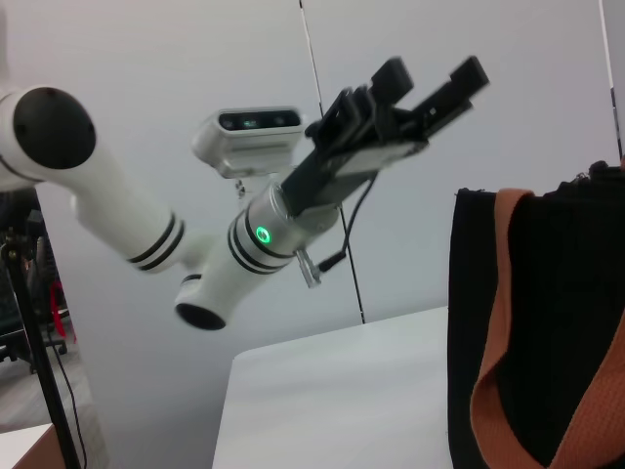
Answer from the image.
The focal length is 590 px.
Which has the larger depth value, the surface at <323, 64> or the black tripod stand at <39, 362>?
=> The black tripod stand at <39, 362>
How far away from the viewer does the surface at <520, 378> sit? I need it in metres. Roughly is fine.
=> 0.31 metres
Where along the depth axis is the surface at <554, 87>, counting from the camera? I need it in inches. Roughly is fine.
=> 33 inches
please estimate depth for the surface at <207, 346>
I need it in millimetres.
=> 851 millimetres
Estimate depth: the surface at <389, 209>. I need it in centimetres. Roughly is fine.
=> 85 centimetres
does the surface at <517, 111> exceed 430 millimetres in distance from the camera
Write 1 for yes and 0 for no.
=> 1
